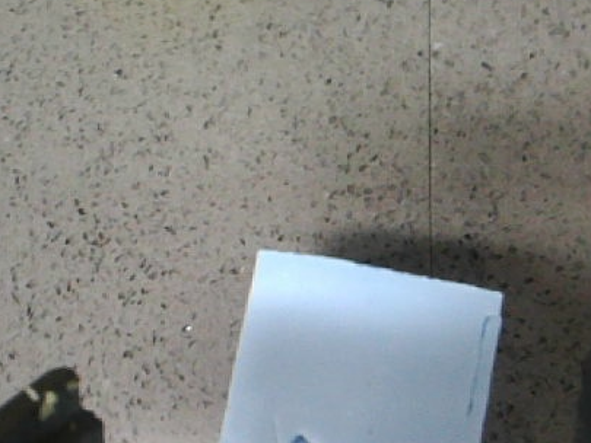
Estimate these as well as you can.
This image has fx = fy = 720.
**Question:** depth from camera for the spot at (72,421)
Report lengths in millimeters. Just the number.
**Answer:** 107

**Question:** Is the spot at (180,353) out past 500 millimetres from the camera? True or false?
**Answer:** False

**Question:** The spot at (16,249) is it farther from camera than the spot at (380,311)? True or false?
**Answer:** True

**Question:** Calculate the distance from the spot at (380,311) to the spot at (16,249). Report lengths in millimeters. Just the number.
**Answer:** 140

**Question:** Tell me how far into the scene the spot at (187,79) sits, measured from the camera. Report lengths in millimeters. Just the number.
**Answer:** 251

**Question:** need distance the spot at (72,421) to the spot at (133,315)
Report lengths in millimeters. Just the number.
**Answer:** 133

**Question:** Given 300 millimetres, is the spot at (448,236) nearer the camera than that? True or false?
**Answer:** True

